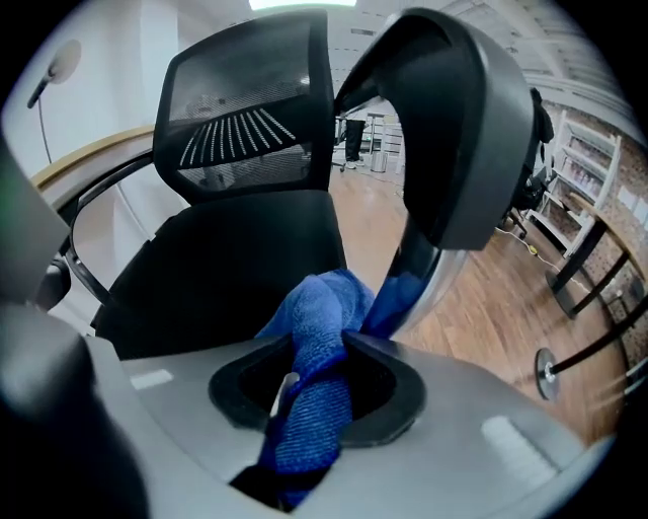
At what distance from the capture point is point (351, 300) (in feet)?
0.393

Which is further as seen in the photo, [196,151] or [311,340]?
[196,151]

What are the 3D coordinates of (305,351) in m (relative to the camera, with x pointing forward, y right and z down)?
(0.080, -0.009, 0.054)

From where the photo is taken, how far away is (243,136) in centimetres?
27.4

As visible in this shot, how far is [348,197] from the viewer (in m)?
1.497

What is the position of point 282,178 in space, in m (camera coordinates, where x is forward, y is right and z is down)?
(0.366, -0.099, -0.208)

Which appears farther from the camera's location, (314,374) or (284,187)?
(284,187)

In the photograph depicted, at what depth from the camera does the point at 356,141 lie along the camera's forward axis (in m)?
2.236

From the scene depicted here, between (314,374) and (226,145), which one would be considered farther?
(226,145)

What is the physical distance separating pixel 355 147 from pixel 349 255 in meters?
2.466

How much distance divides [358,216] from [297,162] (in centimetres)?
96.3

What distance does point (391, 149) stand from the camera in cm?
285.9

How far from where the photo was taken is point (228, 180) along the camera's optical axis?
0.357 metres

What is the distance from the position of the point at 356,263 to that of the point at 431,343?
1.740 feet

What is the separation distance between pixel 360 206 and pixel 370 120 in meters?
2.840

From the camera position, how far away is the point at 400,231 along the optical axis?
1.031m

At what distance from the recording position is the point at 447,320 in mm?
548
